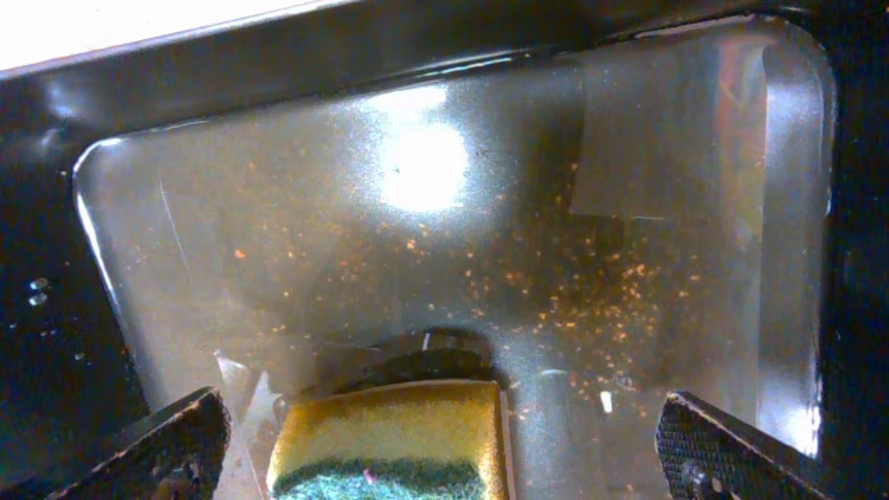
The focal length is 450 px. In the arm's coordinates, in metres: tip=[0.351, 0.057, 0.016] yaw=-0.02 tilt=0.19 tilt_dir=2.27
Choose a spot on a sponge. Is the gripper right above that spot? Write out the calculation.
Sponge: at (389, 443)
Spot straight below the gripper: (447, 374)
Error right in the picture ≈ -0.011 m
Error up in the picture ≈ -0.009 m
Picture right, in the arm's axes = (cos(yaw), sin(yaw)) = (cos(-0.02), sin(-0.02)) = (1.000, -0.020)
Picture up, in the arm's axes = (-sin(yaw), cos(yaw)) = (0.020, 1.000)
Move = error right × picture right + error up × picture up = -0.011 × (1.000, -0.020) + (-0.009) × (0.020, 1.000) = (-0.011, -0.009) m
Goal = tip + move = (0.351, 0.057) + (-0.011, -0.009) = (0.340, 0.048) m
Distance to move = √((-0.011)² + (-0.009)²) = 0.014 m
Lined up (within 0.02 m)? 0.014 < 0.02, so yes
